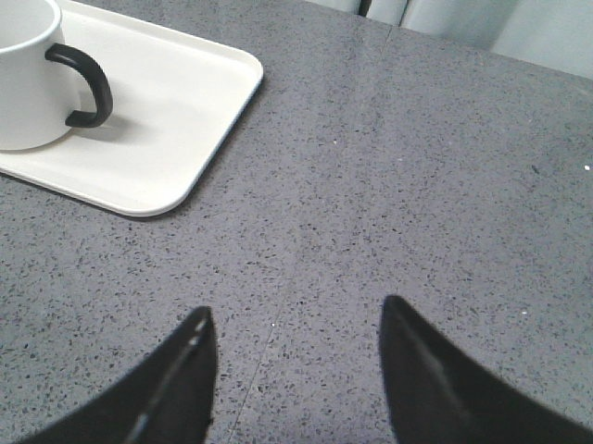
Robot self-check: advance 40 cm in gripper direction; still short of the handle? no
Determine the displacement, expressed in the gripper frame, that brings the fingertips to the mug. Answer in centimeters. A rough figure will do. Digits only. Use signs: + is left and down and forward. (18, -3, 23)
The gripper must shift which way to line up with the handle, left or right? left
